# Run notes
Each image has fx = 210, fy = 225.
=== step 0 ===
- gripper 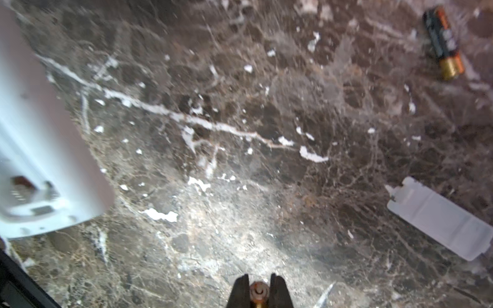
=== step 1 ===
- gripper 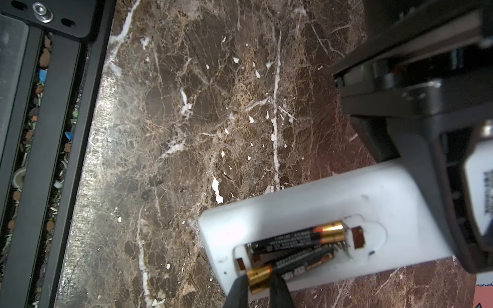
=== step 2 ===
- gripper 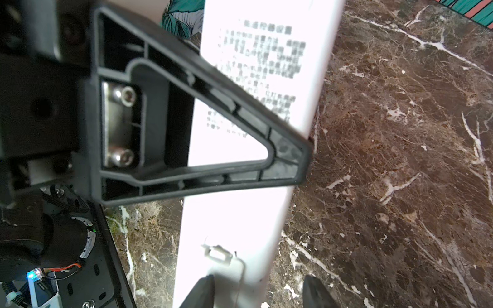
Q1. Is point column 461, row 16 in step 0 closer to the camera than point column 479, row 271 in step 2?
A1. Yes

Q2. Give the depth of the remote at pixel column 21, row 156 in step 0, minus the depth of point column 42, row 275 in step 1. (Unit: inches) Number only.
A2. -4.7

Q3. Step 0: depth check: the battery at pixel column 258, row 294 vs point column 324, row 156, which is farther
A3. point column 324, row 156

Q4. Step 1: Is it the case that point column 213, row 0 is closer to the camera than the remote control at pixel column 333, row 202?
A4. No

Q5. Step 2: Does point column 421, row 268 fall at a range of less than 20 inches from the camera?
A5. Yes

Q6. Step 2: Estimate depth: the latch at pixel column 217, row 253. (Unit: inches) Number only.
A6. 3.6

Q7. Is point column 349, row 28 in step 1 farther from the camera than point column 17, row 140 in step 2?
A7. Yes

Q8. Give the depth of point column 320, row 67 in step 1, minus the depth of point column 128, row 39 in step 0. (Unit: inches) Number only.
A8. 4.3

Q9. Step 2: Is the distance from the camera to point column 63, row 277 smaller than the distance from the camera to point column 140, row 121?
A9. No

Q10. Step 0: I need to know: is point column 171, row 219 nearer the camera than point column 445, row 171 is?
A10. No

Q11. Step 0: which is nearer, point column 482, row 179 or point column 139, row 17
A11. point column 482, row 179

